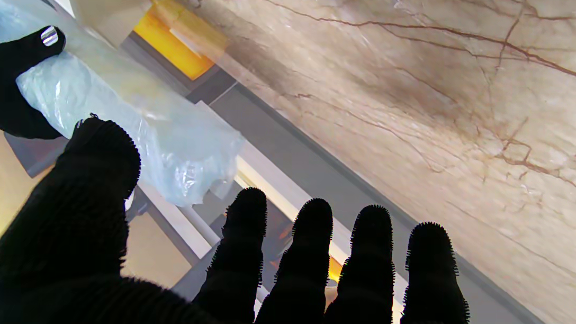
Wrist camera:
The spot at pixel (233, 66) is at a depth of 53.4 centimetres.
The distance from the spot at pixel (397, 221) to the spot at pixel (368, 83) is 28.4 centimetres.
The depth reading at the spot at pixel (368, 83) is 24.7 centimetres.
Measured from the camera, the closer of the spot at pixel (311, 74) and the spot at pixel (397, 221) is the spot at pixel (311, 74).
